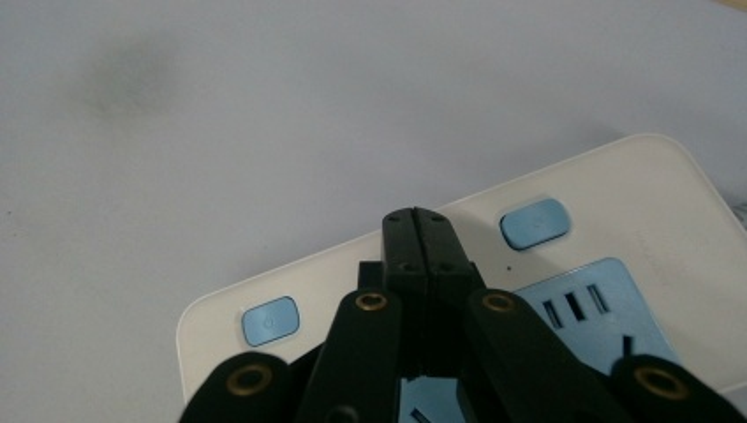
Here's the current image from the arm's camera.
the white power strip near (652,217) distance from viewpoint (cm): 10.7
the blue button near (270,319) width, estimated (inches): 0.4
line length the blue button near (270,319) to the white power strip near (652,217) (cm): 11.5
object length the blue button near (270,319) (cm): 1.8
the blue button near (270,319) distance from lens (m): 0.116
